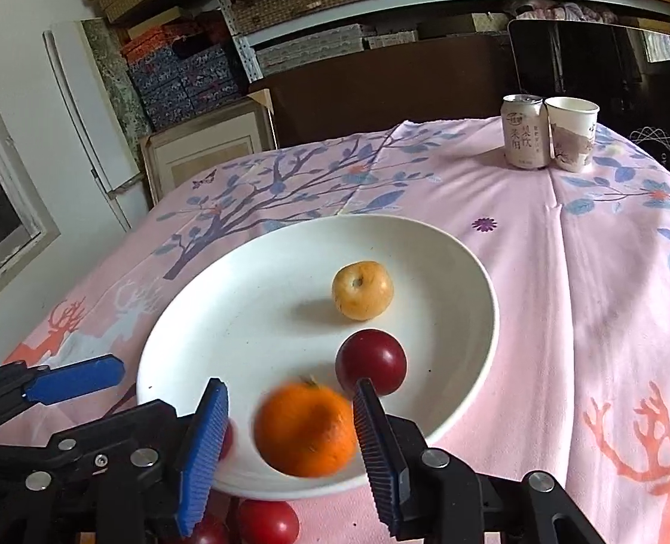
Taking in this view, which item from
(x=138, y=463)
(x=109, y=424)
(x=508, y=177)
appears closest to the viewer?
(x=138, y=463)

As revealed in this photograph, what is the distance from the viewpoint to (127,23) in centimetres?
123.5

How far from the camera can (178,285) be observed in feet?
1.29

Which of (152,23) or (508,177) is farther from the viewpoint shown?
(152,23)

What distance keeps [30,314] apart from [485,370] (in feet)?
4.62

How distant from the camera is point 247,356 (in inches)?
10.55

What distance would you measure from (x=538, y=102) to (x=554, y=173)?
90 mm

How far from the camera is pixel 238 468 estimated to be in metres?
0.18

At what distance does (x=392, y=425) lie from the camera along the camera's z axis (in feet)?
0.31

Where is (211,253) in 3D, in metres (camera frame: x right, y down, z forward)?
(-0.150, -0.024, 0.434)

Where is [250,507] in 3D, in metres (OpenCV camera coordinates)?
(-0.039, 0.114, 0.149)

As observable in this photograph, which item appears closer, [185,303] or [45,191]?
[185,303]

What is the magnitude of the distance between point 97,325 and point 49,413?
0.13 meters

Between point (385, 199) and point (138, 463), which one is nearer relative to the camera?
point (138, 463)

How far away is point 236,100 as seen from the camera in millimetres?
1248

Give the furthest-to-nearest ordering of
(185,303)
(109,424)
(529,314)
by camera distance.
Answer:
(185,303) > (529,314) > (109,424)

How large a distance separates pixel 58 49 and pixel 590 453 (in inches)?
71.98

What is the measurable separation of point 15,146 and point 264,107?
0.97 metres

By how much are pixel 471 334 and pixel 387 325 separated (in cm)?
6.6

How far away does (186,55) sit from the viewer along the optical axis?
134.8cm

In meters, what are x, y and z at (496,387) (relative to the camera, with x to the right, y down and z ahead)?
(0.099, 0.067, 0.199)

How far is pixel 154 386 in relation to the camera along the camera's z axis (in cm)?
23.1

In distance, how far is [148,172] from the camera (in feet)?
4.75
